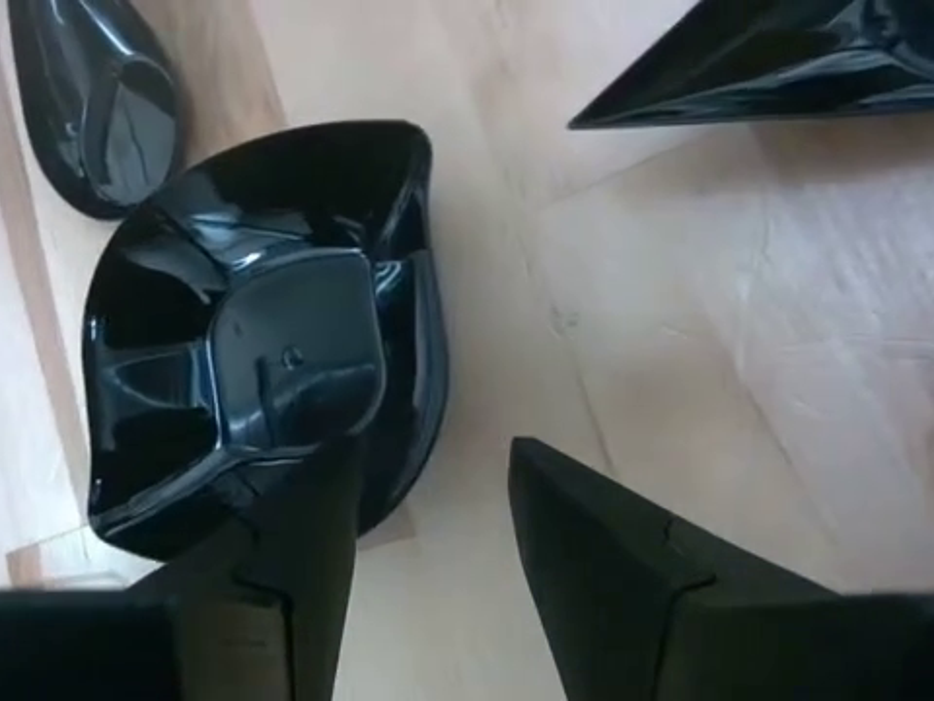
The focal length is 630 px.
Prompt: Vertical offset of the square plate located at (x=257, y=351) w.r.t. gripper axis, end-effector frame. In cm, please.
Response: 1.3 up

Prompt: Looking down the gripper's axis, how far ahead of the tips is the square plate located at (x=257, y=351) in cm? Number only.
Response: 2.1

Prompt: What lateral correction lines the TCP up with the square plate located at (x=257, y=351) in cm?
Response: 3.3 to the left

